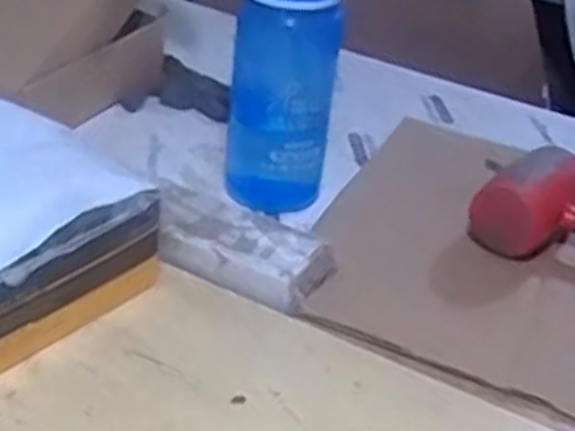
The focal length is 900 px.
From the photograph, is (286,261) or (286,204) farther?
(286,204)

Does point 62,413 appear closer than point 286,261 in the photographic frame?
Yes

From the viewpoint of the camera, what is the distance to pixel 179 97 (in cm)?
114.4

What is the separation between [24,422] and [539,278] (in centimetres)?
50.1

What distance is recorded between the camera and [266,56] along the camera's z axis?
88.2 cm

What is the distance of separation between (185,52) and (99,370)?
719 millimetres

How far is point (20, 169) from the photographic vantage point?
0.73 metres

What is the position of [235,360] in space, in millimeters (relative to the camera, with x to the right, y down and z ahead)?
(-41, 114, 713)

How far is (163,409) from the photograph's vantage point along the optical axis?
0.67 m

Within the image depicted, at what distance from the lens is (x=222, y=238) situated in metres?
0.81

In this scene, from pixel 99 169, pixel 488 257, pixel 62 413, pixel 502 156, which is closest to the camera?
pixel 62 413

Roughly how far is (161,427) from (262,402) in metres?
0.08

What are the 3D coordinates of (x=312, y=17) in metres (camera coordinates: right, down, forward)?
(0.023, -0.184, 0.837)

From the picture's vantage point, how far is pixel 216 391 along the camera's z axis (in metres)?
0.69

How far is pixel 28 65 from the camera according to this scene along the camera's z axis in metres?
1.10

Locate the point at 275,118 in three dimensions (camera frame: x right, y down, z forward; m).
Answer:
(-0.012, -0.098, 0.910)

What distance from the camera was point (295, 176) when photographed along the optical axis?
94.1 cm

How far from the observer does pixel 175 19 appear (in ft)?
4.59

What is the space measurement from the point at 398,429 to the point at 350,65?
27.11 inches

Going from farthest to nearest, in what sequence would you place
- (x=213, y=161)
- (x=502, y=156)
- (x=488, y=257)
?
(x=502, y=156) > (x=213, y=161) > (x=488, y=257)

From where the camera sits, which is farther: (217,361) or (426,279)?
(426,279)

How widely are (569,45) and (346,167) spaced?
958 mm

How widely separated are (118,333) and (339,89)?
2.031 feet
